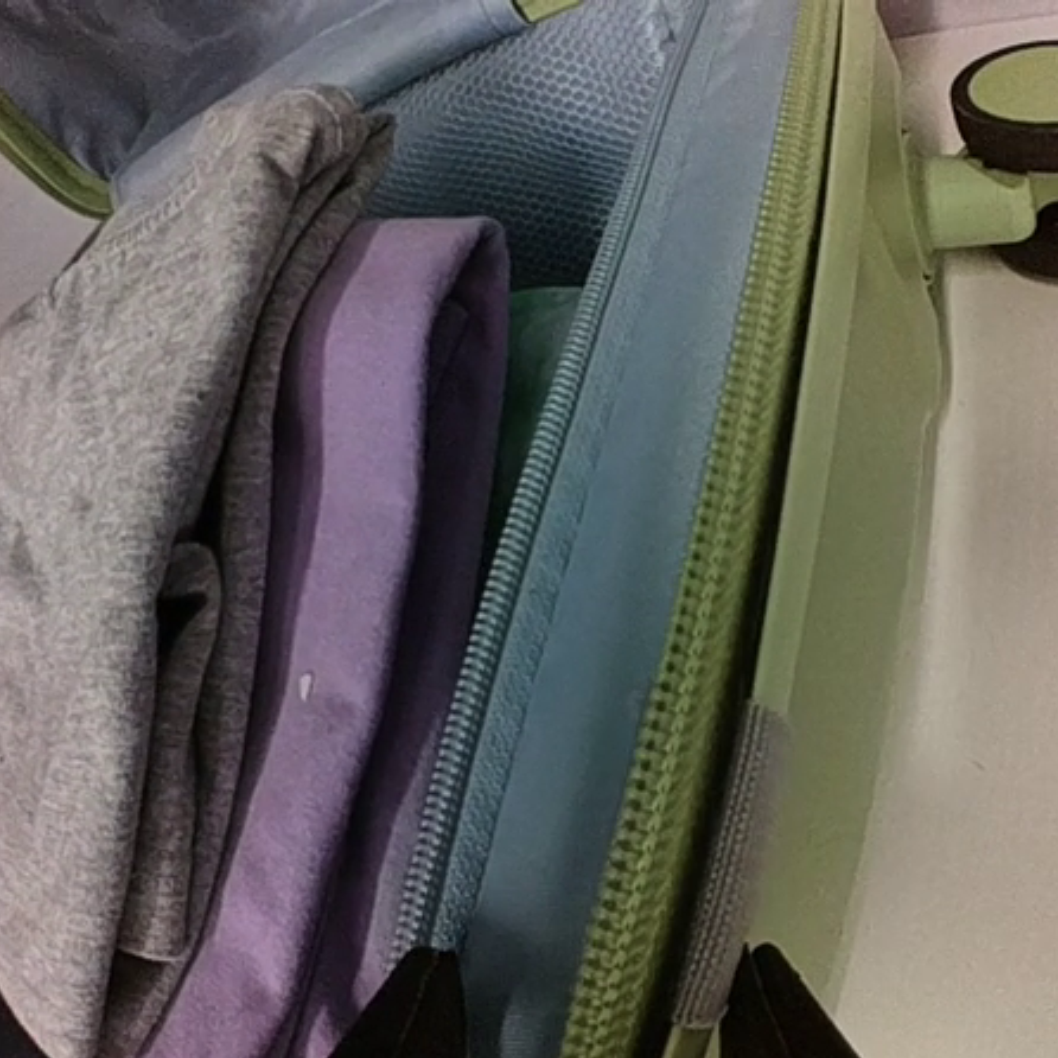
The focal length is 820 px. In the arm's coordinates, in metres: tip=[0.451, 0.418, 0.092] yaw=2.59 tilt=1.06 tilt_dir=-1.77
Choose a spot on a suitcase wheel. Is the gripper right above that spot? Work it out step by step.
Suitcase wheel: pixel (1052, 107)
Going straight down, the gripper lands at: (594, 986)
Offset right in the picture ≈ 0.110 m
Offset up in the picture ≈ 0.174 m
Picture right, in the arm's axes = (cos(yaw), sin(yaw)) = (cos(2.59), sin(2.59)) = (-0.852, 0.524)
Picture up, in the arm's axes = (-sin(yaw), cos(yaw)) = (-0.524, -0.852)
Move = offset right × picture right + offset up × picture up = 0.110 × (-0.852, 0.524) + 0.174 × (-0.524, -0.852) = (-0.185, -0.091) m
New position = tip + move = (0.451, 0.418) + (-0.185, -0.091) = (0.266, 0.327) m
Distance to move = √((-0.185)² + (-0.091)²) = 0.206 m
Lined up (within 0.02 m)? 0.206 ≥ 0.02, so no
